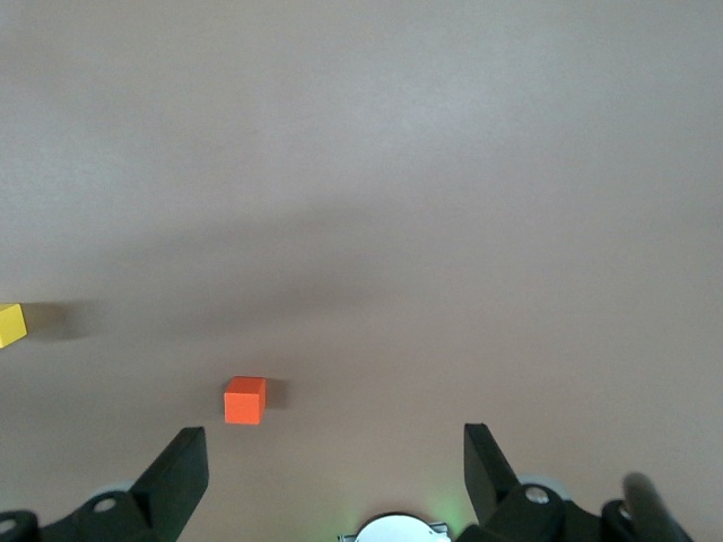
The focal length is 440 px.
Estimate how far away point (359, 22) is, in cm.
54.0
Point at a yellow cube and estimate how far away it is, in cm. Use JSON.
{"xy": [10, 324], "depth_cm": 60.9}
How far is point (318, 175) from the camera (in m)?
0.588
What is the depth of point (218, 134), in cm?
57.4
